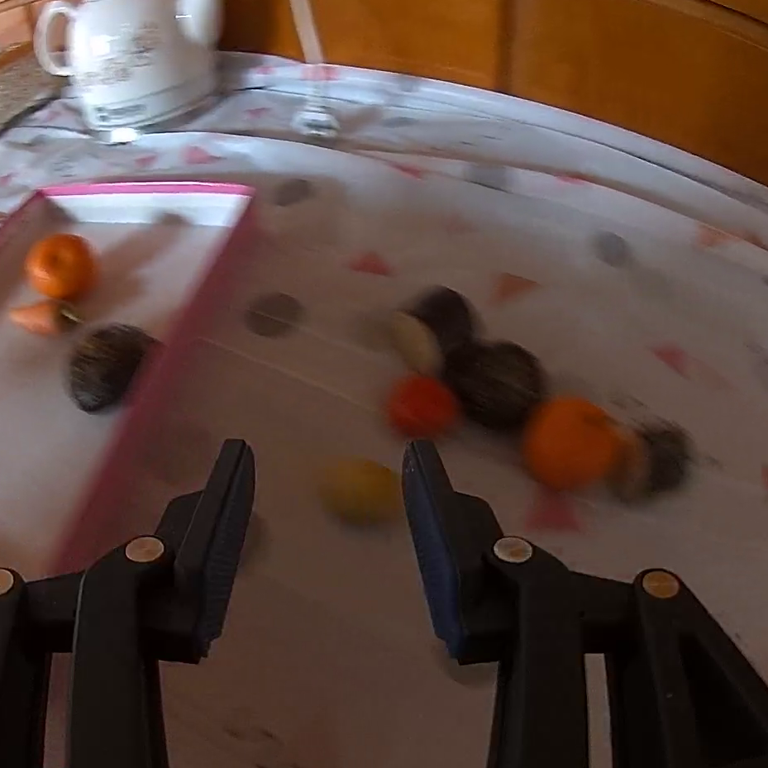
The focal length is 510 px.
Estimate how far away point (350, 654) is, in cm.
15.0
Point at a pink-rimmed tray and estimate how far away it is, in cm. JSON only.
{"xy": [197, 310], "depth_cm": 24.3}
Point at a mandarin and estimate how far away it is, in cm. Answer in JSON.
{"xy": [570, 442], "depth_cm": 17.6}
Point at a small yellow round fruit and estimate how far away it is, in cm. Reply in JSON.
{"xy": [358, 488], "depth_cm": 17.9}
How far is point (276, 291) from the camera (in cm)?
27.8
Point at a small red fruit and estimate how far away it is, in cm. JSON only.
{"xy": [421, 404], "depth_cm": 20.2}
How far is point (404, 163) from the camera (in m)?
0.341
